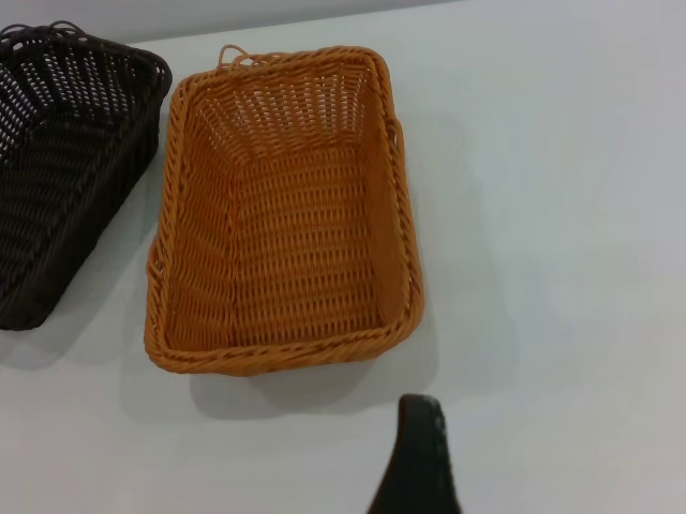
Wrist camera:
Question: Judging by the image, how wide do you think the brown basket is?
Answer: That'd be about 0.194 meters.

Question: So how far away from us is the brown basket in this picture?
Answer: 0.588 meters, roughly.

